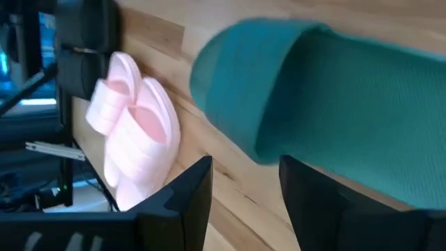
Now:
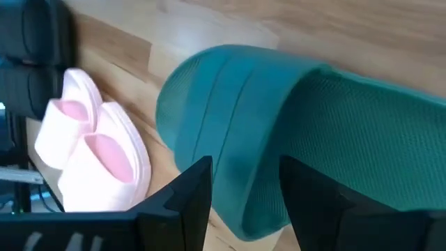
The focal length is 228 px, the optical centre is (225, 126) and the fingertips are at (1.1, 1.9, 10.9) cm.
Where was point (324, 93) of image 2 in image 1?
[324, 50]
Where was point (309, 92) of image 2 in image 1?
[311, 49]
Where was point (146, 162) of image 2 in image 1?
[177, 128]
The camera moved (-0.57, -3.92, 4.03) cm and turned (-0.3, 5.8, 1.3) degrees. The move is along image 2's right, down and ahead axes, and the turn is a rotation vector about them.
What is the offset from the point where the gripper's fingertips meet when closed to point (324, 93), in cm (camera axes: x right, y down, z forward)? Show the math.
In image 1: (324, 50)
Lens distortion: small
With the camera's turn undone = (324, 50) rotated by (0.3, -5.8, -1.3) degrees = (296, 50)
Disparity in y = 50 - 93 = -43 px
Pixels from centre = 50 - 126 = -76 px
Depth = (focal length * move down - pixels from centre * move ahead) / disparity = (228 * (-3.92) - (-76) * 4.03) / (-43) = (-893.76 - (-306.28)) / (-43) = -587.48 / (-43) = 13.7 cm
Right of the camera = (x - centre x) * depth / focal length = (324 - 225) * 13.7 / 228 = 5.9 cm
Down from the camera = (y - centre y) * depth / focal length = (93 - 126) * 13.7 / 228 = -2.0 cm
Offset = (right, down, depth) - fingertips = (5.9, -2.0, 13.7) - (1.1, 1.9, 10.9) = (4.8, -3.9, 2.8) cm
Between the fingers? no
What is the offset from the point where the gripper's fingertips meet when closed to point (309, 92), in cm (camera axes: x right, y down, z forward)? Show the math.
In image 1: (311, 49)
Lens distortion: small
With the camera's turn undone = (311, 49) rotated by (0.3, -5.8, -1.3) degrees = (284, 49)
Disparity in y = 49 - 92 = -43 px
Pixels from centre = 49 - 126 = -77 px
Depth = (focal length * move down - pixels from centre * move ahead) / disparity = (228 * (-3.92) - (-77) * 4.03) / (-43) = (-893.76 - (-310.31)) / (-43) = -583.45 / (-43) = 13.6 cm
Right of the camera = (x - centre x) * depth / focal length = (309 - 225) * 13.6 / 228 = 5.0 cm
Down from the camera = (y - centre y) * depth / focal length = (92 - 126) * 13.6 / 228 = -2.0 cm
Offset = (right, down, depth) - fingertips = (5.0, -2.0, 13.6) - (1.1, 1.9, 10.9) = (3.9, -3.9, 2.7) cm
Between the fingers? no
